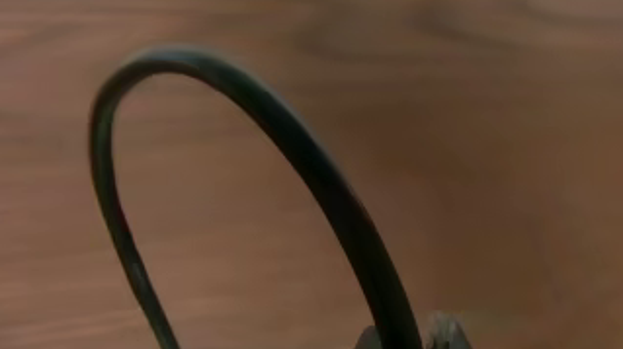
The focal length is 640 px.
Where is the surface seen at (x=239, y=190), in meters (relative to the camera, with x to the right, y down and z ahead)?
(-0.046, 0.010, 0.427)

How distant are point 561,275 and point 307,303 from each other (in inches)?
6.84

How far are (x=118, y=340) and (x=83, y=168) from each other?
0.11 m

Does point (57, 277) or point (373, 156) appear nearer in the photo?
point (57, 277)

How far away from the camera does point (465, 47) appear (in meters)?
0.47

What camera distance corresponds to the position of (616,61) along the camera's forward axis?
0.47m

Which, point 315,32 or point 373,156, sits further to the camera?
point 315,32

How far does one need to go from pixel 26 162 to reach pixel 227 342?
0.17 meters

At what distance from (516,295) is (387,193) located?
110mm

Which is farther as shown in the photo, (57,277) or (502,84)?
(502,84)

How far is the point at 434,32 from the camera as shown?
18.62 inches

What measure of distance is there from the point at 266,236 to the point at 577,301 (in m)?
0.21

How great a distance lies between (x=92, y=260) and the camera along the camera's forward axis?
1.341 feet

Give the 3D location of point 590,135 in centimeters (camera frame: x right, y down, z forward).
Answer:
(21.0, -2.9, 45.3)

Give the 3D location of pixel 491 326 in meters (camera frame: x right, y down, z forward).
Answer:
(0.118, 0.100, 0.406)

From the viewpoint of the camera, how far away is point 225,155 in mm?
434

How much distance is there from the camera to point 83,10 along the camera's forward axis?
0.46 m

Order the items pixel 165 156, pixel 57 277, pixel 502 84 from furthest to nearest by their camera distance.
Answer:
pixel 502 84 > pixel 165 156 > pixel 57 277

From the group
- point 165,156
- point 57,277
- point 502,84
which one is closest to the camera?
point 57,277

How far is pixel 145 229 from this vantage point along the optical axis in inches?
16.41

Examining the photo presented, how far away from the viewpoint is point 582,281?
0.42 meters

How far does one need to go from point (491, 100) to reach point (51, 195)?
30.4cm

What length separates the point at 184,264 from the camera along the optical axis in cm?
41.0
